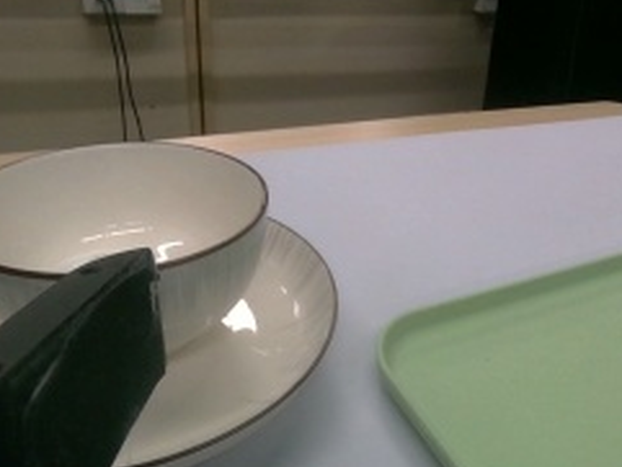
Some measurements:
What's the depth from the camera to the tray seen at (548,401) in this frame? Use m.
0.229 m.
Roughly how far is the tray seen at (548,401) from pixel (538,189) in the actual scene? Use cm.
22.9 cm.
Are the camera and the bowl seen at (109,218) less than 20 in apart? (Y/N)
Y.
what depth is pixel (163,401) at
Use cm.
22.1 cm.
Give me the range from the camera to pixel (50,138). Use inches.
53.7 in.
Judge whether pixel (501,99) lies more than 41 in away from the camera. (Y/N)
Y.
